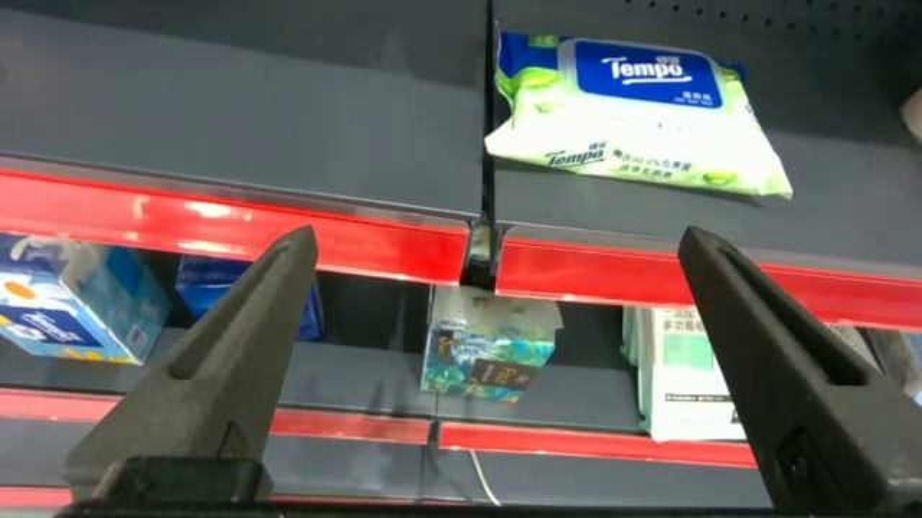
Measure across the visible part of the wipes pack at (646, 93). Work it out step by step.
Actual size ≈ 9.4 cm
Opposite edges: (637, 180), (652, 46)
Apparent size = sqrt((652 - 637)^2 + (180 - 46)^2) = 135 px
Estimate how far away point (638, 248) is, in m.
0.299
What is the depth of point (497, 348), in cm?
49.1
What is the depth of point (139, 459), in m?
0.061
